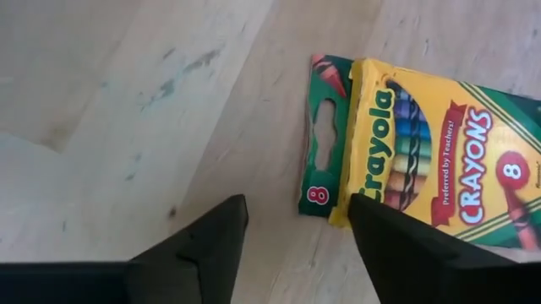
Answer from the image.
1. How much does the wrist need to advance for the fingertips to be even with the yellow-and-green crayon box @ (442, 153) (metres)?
About 0.014 metres along the axis.
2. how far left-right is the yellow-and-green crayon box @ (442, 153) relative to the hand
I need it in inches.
From here, 2.5 inches right.
